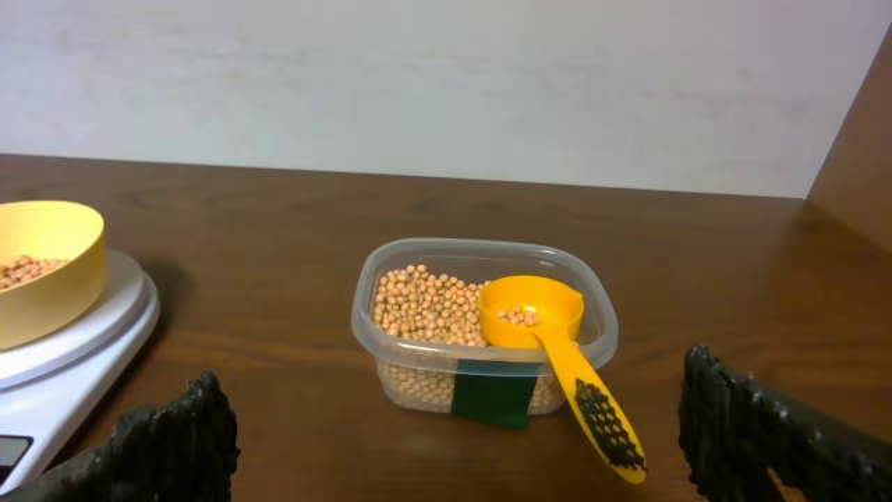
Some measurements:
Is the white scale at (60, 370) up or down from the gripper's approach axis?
Down
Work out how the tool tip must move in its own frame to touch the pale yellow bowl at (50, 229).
Left: 28 cm, then down: 5 cm, then forward: 22 cm
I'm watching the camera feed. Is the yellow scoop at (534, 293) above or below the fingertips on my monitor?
Above
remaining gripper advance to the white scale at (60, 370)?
About 14 cm
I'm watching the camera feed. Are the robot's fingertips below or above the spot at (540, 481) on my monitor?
Above
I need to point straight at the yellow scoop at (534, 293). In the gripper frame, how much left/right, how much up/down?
Right: 6 cm, then down: 8 cm
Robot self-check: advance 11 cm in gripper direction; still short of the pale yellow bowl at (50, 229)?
Yes
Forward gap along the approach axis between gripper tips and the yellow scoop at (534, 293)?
About 20 cm
